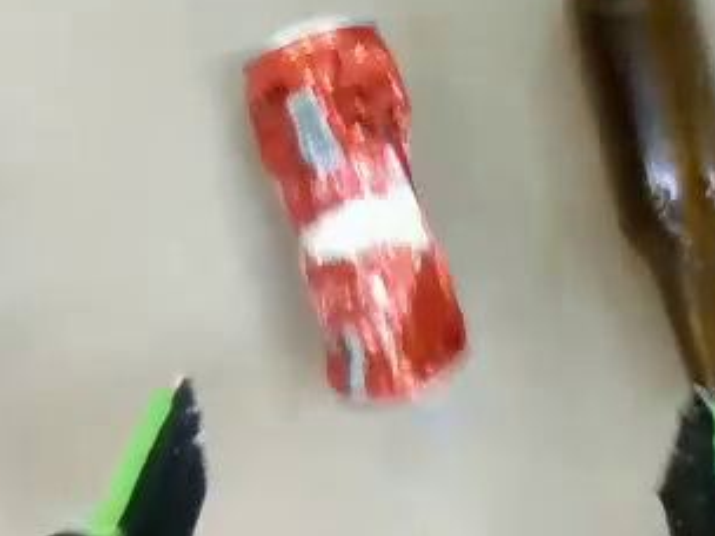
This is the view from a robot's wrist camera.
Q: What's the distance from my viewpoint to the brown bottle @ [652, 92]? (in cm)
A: Close to 31.7cm.
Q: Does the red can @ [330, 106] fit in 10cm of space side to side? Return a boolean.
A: true
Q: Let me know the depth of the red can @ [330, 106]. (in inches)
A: 11.1in or so.
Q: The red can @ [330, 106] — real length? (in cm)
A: That's around 13.0cm.
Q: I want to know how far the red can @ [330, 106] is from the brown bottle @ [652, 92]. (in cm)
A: I'd say 12.8cm.
